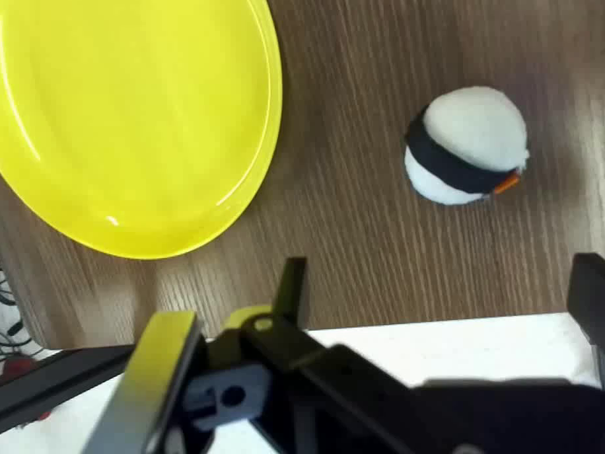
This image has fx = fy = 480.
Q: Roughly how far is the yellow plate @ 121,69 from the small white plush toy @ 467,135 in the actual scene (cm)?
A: 18.7 centimeters
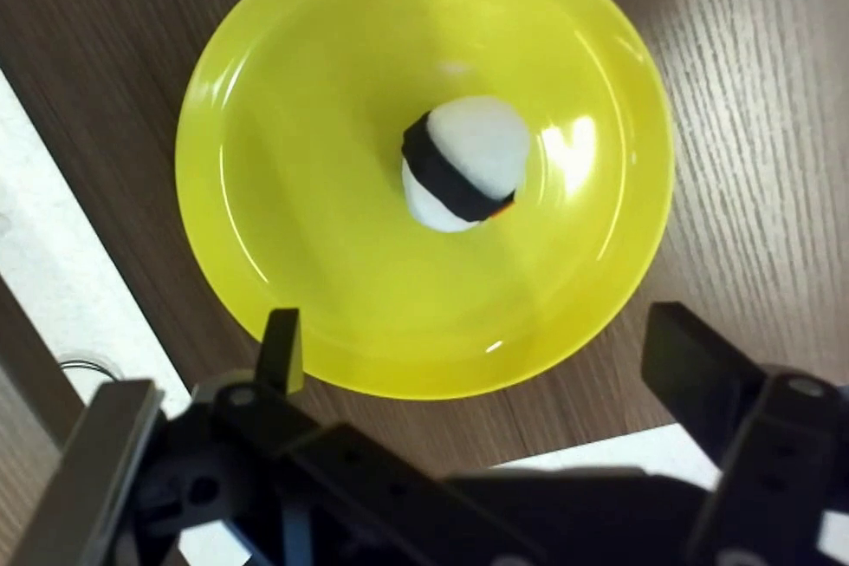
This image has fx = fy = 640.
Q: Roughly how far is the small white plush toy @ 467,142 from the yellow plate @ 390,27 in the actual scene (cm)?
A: 5.2 centimeters
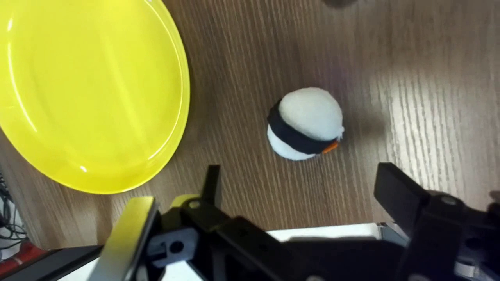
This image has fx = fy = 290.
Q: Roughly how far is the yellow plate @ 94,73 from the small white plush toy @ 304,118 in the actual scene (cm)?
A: 17.9 centimeters
